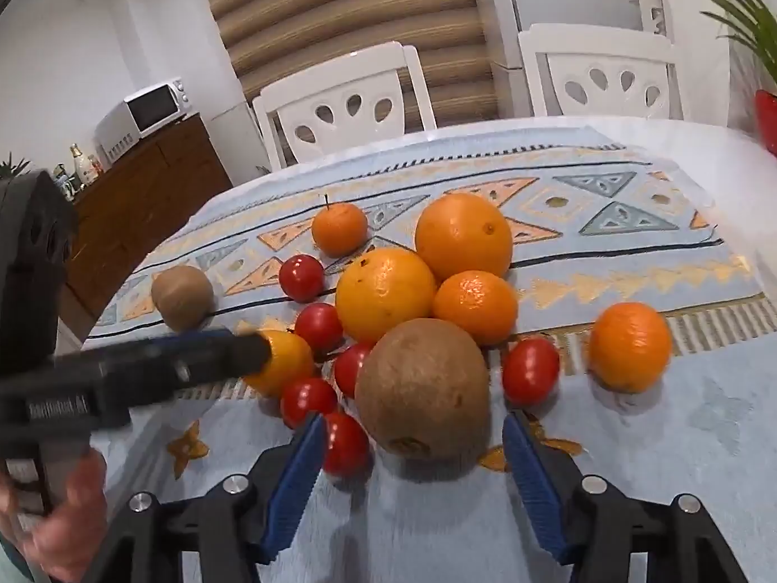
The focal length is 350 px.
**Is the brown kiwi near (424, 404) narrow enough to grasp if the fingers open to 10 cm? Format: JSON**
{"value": true}

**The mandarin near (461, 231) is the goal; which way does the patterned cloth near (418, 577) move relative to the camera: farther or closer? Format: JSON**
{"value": "farther"}

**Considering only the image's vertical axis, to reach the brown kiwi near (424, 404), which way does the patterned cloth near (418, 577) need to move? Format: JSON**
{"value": "up"}

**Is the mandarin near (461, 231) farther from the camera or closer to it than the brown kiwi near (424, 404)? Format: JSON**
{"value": "farther"}

